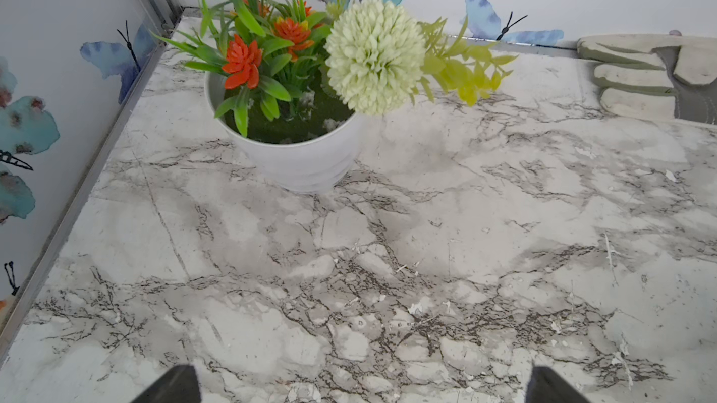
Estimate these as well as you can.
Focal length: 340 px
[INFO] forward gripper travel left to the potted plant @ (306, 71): 0.174 metres
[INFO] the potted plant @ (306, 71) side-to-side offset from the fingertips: 0.033 metres left
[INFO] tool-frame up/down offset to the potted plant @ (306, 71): 0.050 metres up
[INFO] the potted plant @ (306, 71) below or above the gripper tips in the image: above
